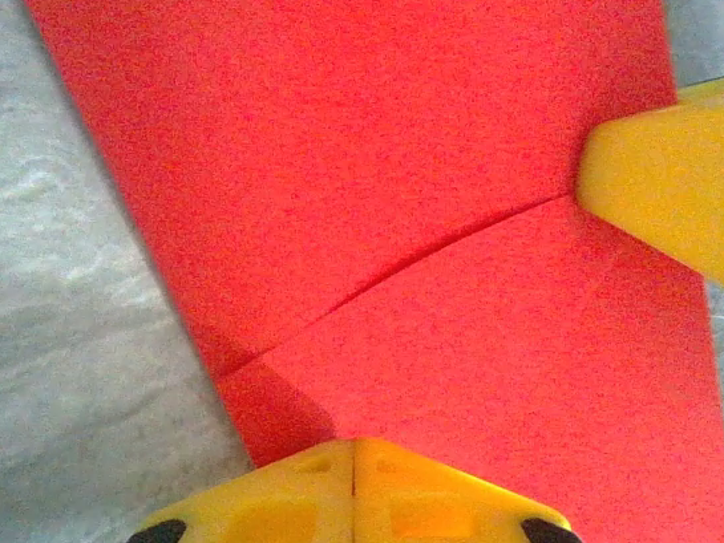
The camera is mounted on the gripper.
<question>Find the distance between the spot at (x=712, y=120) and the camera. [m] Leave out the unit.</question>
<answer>0.079</answer>
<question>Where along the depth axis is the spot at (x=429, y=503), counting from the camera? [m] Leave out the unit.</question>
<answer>0.071</answer>
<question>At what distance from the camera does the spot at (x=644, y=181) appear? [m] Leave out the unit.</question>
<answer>0.088</answer>
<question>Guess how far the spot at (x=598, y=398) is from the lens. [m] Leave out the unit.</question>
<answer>0.113</answer>
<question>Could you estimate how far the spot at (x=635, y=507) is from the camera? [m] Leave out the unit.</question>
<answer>0.124</answer>
